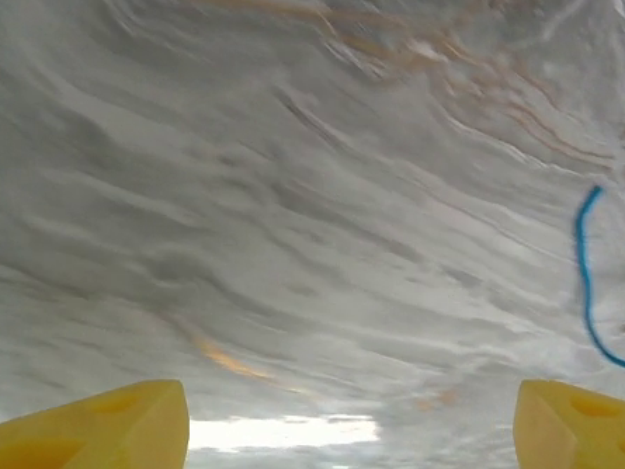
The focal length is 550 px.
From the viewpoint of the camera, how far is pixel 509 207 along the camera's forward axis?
0.147 meters

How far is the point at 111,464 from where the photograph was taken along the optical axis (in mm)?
70

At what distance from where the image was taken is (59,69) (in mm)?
107

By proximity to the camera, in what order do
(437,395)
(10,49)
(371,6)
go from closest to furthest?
(10,49), (371,6), (437,395)

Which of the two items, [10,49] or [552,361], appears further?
[552,361]

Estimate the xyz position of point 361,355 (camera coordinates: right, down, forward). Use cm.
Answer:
(1.2, 3.0, 13.8)

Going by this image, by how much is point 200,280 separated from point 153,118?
0.036 meters

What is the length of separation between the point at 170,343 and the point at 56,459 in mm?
46

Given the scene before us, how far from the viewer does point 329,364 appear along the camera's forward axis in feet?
0.445

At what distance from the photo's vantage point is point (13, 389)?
11.3 centimetres

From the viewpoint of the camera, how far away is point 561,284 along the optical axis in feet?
0.515

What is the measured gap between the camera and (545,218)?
15.2 centimetres

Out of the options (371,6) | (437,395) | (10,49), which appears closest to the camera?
(10,49)

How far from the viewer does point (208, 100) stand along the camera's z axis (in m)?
0.117

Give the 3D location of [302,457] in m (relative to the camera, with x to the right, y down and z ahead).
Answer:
(-0.002, 0.054, 0.137)

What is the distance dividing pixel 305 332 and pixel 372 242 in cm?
2.7

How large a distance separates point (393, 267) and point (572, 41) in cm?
8.1

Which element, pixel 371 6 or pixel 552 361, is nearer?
pixel 371 6

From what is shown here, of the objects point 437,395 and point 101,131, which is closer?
point 101,131

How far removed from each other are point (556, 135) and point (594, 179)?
2.0 centimetres

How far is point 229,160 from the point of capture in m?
0.120

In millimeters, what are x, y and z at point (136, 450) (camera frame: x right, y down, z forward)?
(-24, 29, 78)
